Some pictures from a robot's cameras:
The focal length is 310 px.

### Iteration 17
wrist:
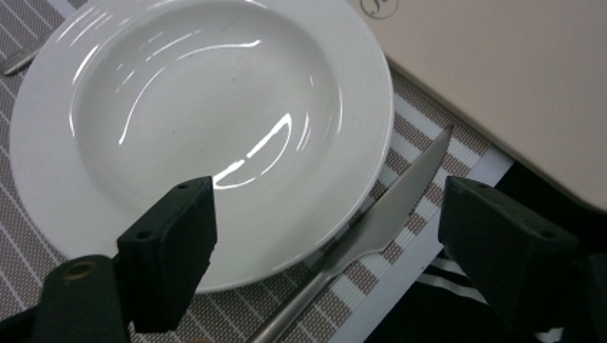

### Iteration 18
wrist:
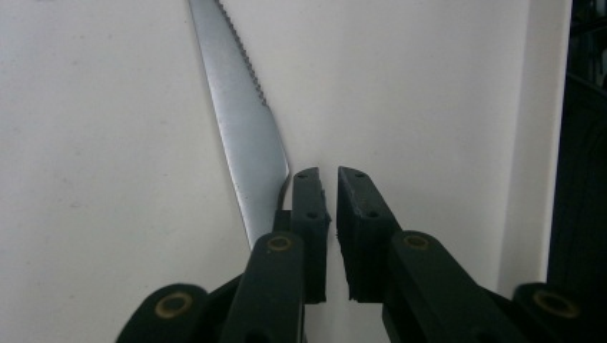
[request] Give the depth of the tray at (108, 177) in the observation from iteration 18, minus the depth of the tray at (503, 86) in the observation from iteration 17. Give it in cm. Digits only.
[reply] -10.3

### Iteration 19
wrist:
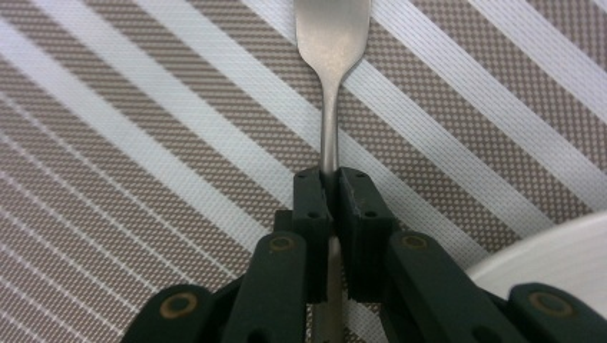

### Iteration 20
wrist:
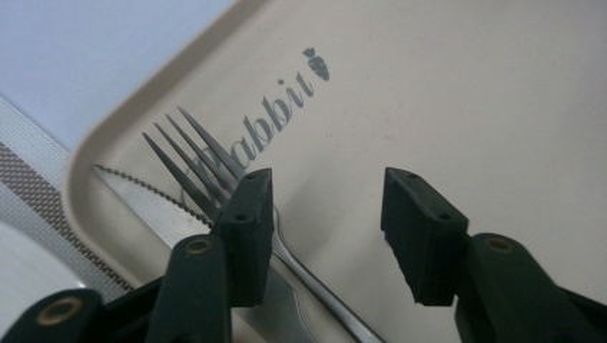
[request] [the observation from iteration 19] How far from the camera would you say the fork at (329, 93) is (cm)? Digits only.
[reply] 10.3

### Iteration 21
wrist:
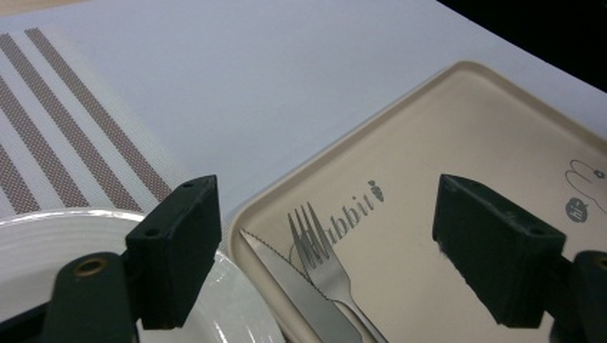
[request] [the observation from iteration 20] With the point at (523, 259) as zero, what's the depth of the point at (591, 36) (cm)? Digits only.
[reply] 12.1
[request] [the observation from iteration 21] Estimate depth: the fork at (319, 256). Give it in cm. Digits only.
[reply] 20.8
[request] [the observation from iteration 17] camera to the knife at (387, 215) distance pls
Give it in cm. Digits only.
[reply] 18.4
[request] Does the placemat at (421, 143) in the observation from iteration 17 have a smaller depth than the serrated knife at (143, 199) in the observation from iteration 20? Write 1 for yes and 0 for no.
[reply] 0
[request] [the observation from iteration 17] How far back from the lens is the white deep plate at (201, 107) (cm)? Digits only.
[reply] 20.4
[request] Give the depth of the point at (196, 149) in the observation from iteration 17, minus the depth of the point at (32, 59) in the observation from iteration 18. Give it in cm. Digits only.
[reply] 8.0
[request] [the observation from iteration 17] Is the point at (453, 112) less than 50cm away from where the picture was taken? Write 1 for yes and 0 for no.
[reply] 1
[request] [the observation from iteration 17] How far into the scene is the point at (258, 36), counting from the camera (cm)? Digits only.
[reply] 21.2
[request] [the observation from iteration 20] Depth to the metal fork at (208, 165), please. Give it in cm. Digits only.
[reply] 13.8
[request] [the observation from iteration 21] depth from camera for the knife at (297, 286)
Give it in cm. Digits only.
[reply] 19.0
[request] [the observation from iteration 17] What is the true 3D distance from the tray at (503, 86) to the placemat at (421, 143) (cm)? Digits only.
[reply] 7.5
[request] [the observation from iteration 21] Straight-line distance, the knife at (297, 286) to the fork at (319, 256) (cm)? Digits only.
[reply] 2.7
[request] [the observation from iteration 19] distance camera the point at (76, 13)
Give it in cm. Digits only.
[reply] 10.7
